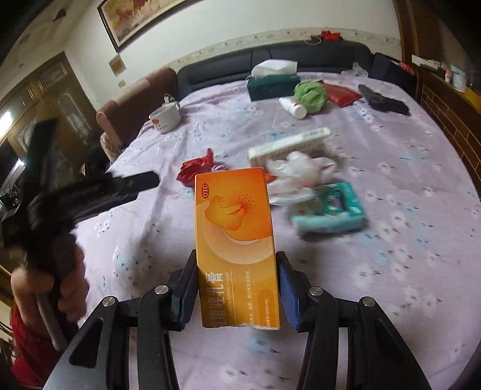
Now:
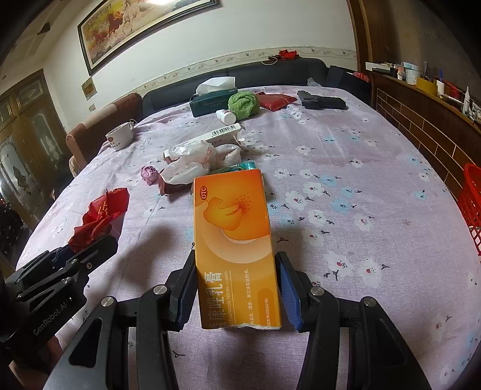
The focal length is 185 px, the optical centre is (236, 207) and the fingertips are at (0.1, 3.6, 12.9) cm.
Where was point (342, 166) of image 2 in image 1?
[418, 194]
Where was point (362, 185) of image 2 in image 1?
[433, 219]
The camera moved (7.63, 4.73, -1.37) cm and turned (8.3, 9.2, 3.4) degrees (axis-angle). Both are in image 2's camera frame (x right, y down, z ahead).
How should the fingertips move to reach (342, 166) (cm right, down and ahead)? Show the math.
In image 1: (418, 194)
Lens distortion: too large to triangulate
Depth: about 20.6 cm
Right of the camera: about 13.5 cm
Down from the camera: about -5.2 cm
From the fingertips = (right, down, depth) - fingertips = (13.5, -5.2, 20.6) - (0.1, 3.6, 12.9) = (13.4, -8.8, 7.7) cm
Between the fingers? no
